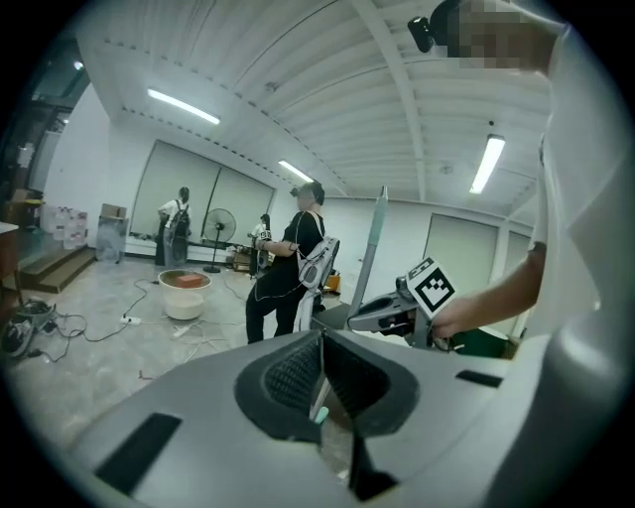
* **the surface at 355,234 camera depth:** 3764 mm
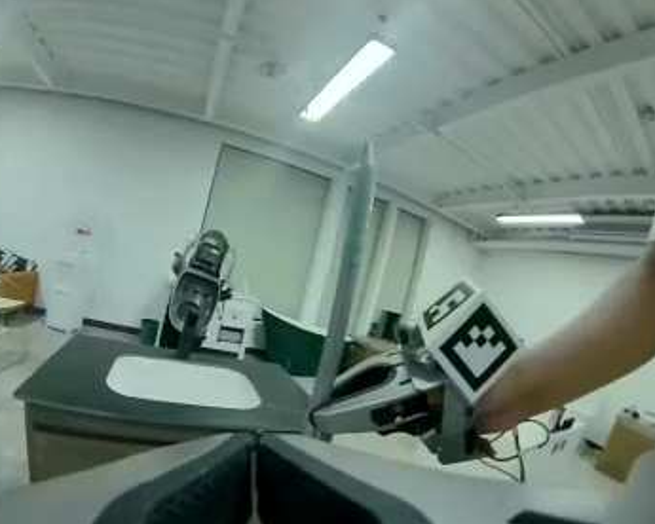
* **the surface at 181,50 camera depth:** 2006 mm
